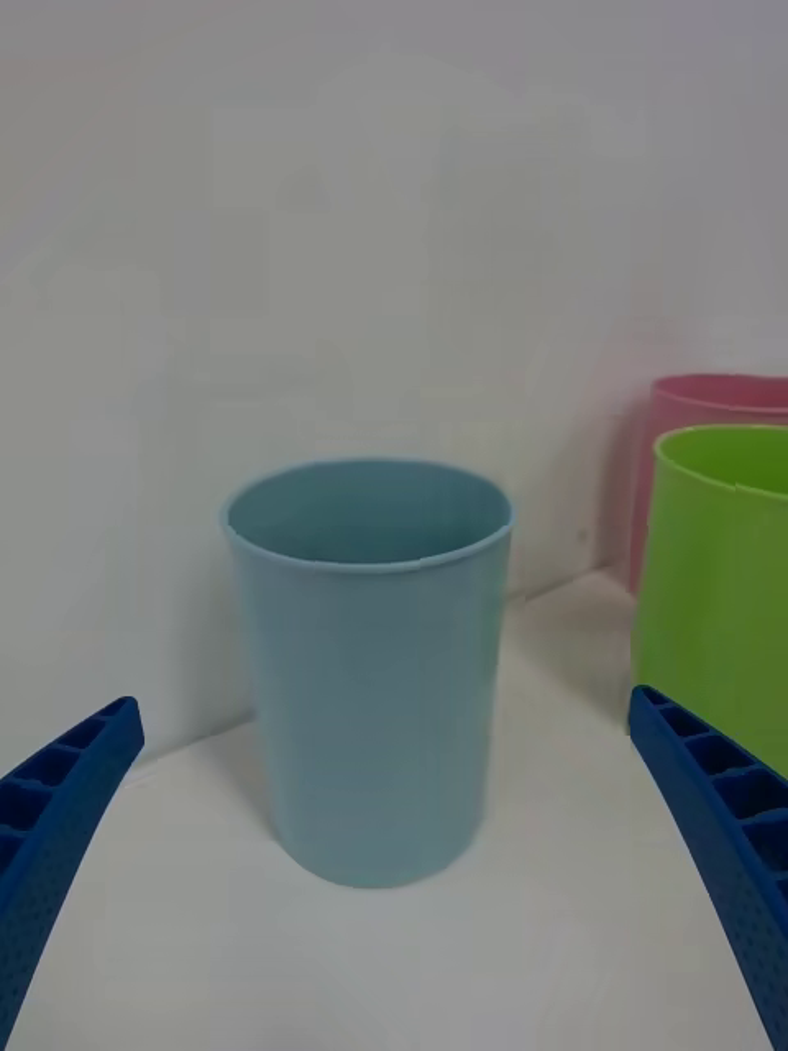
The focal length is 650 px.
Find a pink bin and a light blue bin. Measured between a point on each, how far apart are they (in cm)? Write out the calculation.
Pink bin: pixel (665, 396), depth ≈ 59.6 cm
Light blue bin: pixel (373, 626), depth ≈ 31.2 cm
Offset in the image plane ≈ 31.3 cm
Depth offset = 59.6 - 31.2 = 28.4 cm
Total distance = √(offset in the image plane² + depth offset²) = √(31.3² + 28.4²) = 42.3 cm
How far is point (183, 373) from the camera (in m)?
0.42
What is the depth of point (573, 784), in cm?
45.7
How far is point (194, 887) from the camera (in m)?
0.39
